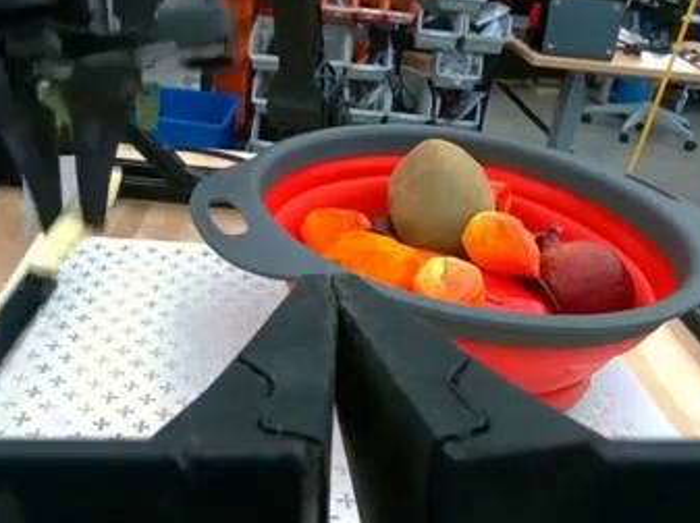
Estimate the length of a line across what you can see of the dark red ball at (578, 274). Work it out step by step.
True span: about 3.9 cm
Endpoints: (541, 274), (632, 274)
Span in the image = 632 - 541 = 91 px
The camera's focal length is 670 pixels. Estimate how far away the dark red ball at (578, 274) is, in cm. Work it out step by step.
Distance from the camera = focal length * true span / span in the image = 670 * 3.9 / 91 = 28.7 cm
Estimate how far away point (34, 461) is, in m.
0.034
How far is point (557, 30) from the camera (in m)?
2.198
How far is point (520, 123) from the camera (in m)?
3.725
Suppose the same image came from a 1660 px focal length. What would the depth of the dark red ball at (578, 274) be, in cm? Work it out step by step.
Distance from the camera = focal length * true span / span in the image = 1660 * 3.9 / 91 = 71.1 cm
